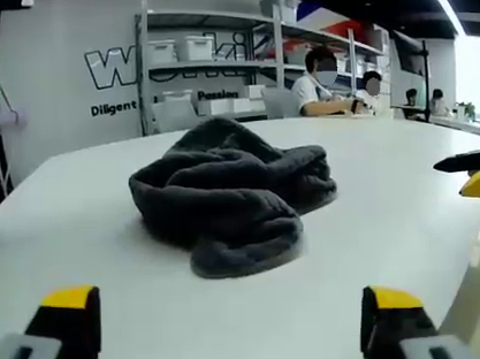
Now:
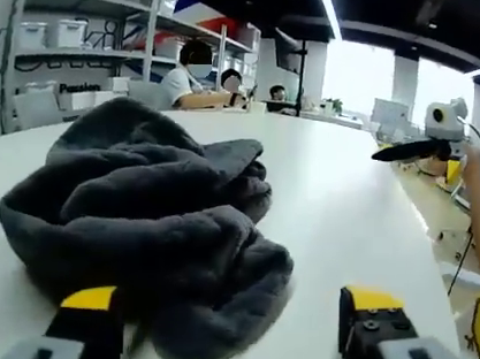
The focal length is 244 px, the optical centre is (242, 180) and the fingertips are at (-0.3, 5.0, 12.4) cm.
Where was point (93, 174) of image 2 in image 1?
[186, 165]
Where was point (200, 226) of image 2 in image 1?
[231, 196]
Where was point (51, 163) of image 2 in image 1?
[163, 159]
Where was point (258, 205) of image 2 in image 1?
[317, 198]
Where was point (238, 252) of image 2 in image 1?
[260, 218]
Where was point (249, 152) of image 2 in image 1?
[305, 156]
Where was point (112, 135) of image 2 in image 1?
[209, 142]
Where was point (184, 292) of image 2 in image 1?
[213, 232]
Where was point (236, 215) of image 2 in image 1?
[265, 195]
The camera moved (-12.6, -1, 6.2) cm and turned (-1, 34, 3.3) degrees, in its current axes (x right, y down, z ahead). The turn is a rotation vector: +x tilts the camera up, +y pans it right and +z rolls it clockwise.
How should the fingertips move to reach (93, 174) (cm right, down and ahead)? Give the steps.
In image 1: (186, 165)
Lens distortion: too large to triangulate
Depth by eye ≈ 16.0 cm
Right of the camera ≈ -11.2 cm
Down from the camera ≈ -0.5 cm
From the fingertips = (right, down, depth) - fingertips = (-11.2, -0.5, 16.0) - (-0.3, 5.0, 12.4) = (-10.9, -5.5, 3.6) cm
If I closed now, would that point be between the fingertips? no
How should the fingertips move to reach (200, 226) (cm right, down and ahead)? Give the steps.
In image 1: (231, 196)
Lens distortion: small
With the camera's turn undone = (231, 196) rotated by (1, -34, -3.3) degrees = (62, 201)
Shift in x = 62 - 200 = -138 px
Pixels from centre = 62 - 242 = -180 px
Depth = (focal length * move right - pixels from centre * move ahead) / shift = (244 * (-12.6) - (-180) * 6.2) / (-138) = (-3074.4 - (-1116)) / (-138) = -1958.4 / (-138) = 14.2 cm
Right of the camera = (x - centre x) * depth / focal length = (200 - 242) * 14.2 / 244 = -2.4 cm
Down from the camera = (y - centre y) * depth / focal length = (226 - 180) * 14.2 / 244 = 2.7 cm
From the fingertips = (right, down, depth) - fingertips = (-2.4, 2.7, 14.2) - (-0.3, 5.0, 12.4) = (-2.1, -2.3, 1.8) cm
If I closed now, would that point be between the fingertips? no
